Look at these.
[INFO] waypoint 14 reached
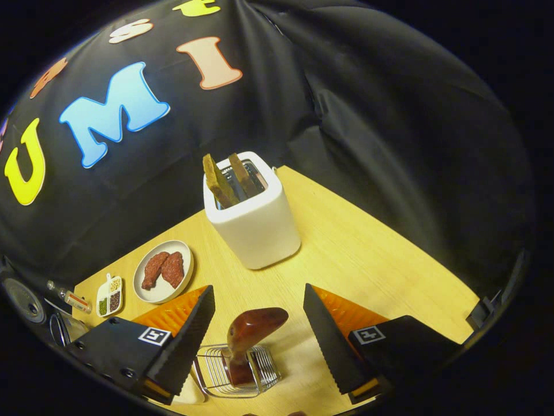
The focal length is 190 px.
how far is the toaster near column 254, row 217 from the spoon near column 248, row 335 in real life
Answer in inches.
Roughly 7.0 inches.
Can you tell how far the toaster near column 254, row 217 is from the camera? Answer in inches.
Looks like 9.8 inches.
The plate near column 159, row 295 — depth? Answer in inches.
I'd estimate 12.4 inches.
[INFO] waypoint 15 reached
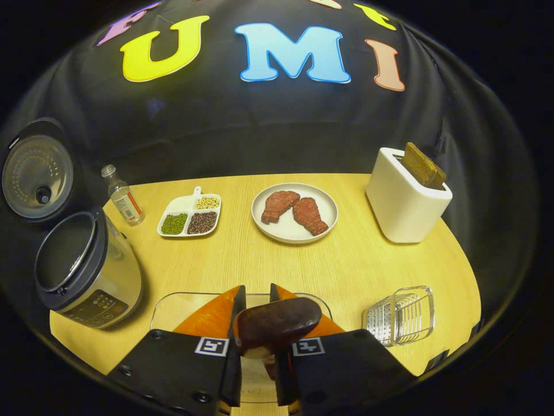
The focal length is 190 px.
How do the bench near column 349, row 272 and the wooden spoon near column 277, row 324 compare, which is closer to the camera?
The wooden spoon is nearer.
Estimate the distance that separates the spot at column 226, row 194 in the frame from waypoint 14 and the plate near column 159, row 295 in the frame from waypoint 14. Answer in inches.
About 12.7 inches.
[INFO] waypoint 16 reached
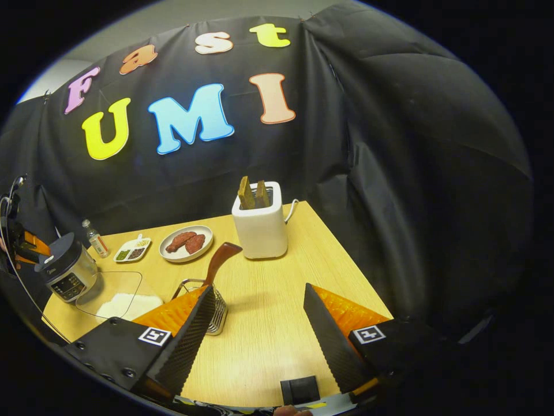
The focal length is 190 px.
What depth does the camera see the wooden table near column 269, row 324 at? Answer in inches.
The camera is 4.4 inches from the wooden table near column 269, row 324.
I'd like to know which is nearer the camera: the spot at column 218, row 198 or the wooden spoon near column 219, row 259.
It's the wooden spoon near column 219, row 259.
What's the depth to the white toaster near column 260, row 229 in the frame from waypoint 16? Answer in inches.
That's 6.5 inches.
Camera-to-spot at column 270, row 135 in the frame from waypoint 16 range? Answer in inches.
The camera is 11.5 inches from the spot at column 270, row 135 in the frame from waypoint 16.
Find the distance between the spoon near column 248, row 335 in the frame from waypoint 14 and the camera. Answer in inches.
I'd estimate 3.5 inches.
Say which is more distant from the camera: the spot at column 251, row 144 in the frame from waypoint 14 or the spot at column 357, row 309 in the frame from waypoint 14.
The more distant is the spot at column 251, row 144 in the frame from waypoint 14.
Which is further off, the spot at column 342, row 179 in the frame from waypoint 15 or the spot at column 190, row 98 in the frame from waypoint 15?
Looks like the spot at column 342, row 179 in the frame from waypoint 15.
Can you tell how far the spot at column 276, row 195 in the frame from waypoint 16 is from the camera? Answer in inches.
Around 7.3 inches.
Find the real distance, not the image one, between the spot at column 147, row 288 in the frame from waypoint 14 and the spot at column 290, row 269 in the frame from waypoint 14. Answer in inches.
approx 14.1 inches
